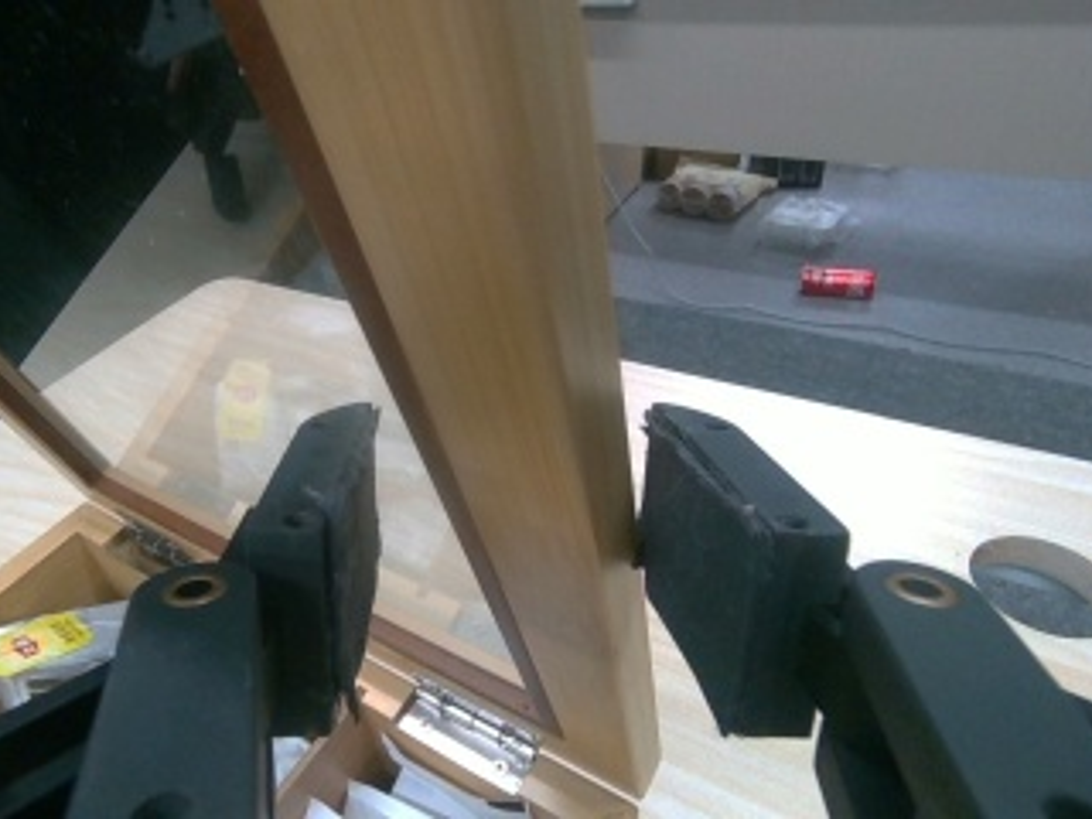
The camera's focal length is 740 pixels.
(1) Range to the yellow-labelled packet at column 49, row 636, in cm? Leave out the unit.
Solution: 25.2
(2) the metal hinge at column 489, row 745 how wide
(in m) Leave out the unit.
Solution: 0.015
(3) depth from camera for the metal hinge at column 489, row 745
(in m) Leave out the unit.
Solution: 0.196
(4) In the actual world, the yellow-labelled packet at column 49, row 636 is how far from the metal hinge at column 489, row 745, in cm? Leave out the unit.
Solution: 15.7
